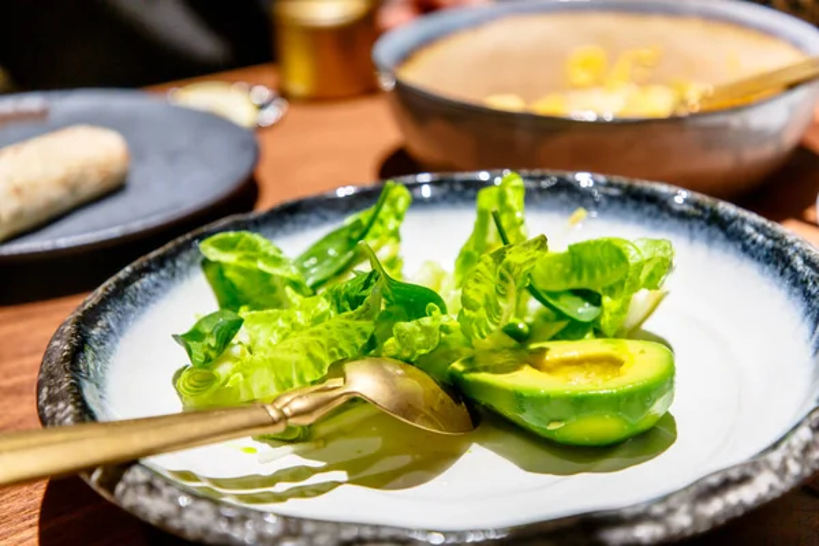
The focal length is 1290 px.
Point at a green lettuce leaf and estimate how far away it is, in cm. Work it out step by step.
Position in the image: (279, 358)
Endpoints: (180, 396), (380, 306)
Span in pixels = √((380 − 180)² + (396 − 306)²) = 219 px
Actual span ≈ 9.1 cm
Depth = focal length × actual span ÷ span in pixels = 1290 × 9.1 ÷ 219 = 53.6 cm
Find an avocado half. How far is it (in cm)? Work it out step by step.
Position in the image: (578, 389)
Endpoints: (457, 386), (673, 389)
Span in pixels = √((673 − 457)² + (389 − 386)²) = 216 px
Actual span ≈ 8.7 cm
Depth = focal length × actual span ÷ span in pixels = 1290 × 8.7 ÷ 216 = 52.0 cm
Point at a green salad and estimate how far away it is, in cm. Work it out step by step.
Position in the image: (444, 317)
Endpoints: (182, 333), (669, 354)
Span in pixels = √((669 − 182)² + (354 − 333)²) = 487 px
Actual span ≈ 20.9 cm
Depth = focal length × actual span ÷ span in pixels = 1290 × 20.9 ÷ 487 = 55.4 cm
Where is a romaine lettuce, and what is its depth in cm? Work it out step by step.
Position in the image: (485, 227)
Endpoints: (456, 283), (520, 178)
Span in pixels = √((520 − 456)² + (283 − 178)²) = 123 px
Actual span ≈ 5.8 cm
Depth = focal length × actual span ÷ span in pixels = 1290 × 5.8 ÷ 123 = 60.8 cm
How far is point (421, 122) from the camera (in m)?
0.794
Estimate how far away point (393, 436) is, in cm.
54.5
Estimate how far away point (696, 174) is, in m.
0.738
